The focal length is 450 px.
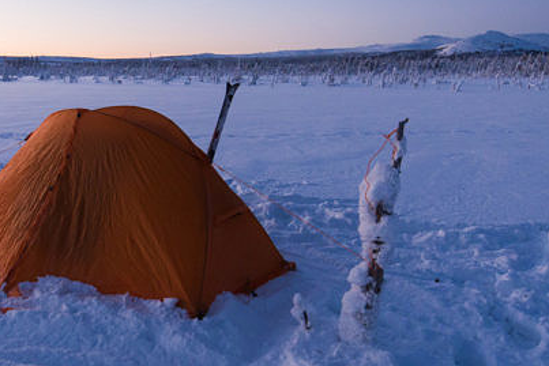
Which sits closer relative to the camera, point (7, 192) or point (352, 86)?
point (7, 192)

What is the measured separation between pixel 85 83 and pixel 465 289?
4736 cm

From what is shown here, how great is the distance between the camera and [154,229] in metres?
4.12

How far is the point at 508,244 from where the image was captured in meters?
6.09

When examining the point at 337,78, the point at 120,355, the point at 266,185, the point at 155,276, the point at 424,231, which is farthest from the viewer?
the point at 337,78

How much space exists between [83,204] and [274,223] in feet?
9.49

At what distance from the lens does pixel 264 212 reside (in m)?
6.76

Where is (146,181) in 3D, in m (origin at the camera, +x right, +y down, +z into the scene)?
(-1.29, -0.01, 4.32)

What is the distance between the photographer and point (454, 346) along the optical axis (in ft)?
13.0

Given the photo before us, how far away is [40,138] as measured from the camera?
483 centimetres

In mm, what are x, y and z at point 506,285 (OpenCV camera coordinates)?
(2346, 1054, 4973)

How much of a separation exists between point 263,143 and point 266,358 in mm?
9132

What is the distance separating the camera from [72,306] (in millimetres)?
3788

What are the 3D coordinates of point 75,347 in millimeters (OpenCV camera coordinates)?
(-1599, 1313, 3435)

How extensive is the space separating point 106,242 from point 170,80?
48983 mm

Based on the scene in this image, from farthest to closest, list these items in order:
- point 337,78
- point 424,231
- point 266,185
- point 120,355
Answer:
point 337,78 > point 266,185 > point 424,231 > point 120,355

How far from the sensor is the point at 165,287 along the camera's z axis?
4.06 meters

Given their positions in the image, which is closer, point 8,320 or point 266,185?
point 8,320

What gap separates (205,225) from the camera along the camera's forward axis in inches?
172

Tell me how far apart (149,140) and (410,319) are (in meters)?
3.04

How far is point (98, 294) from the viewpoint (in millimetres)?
4003

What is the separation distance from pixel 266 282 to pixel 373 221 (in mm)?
1646

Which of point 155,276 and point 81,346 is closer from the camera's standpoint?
point 81,346
